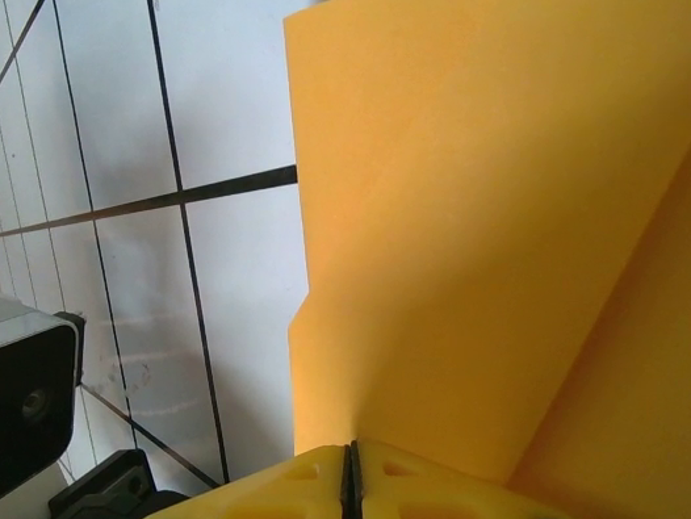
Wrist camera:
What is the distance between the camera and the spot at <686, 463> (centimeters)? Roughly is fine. 6
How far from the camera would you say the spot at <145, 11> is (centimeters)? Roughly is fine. 16
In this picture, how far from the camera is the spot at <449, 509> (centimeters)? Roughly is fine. 7
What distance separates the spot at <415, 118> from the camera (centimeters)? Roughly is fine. 7
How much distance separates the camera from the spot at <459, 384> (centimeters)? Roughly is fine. 8
